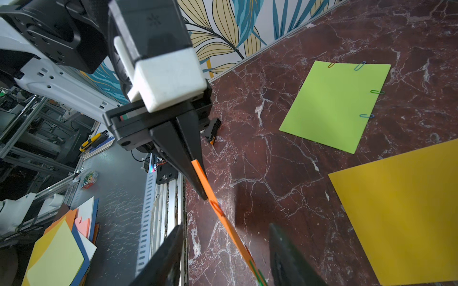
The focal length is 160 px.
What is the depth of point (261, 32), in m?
0.593
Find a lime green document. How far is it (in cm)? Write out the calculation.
Pixel: (334, 104)
Endpoints: (304, 82), (370, 114)
Span in the image = √((370 - 304)² + (114 - 82)²) = 73 px
Real span ≈ 15.5 cm
Distance = focal length × real span / span in the image = 160 × 15.5 / 73 = 34.0 cm
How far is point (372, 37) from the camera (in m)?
0.390
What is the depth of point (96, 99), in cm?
35.2
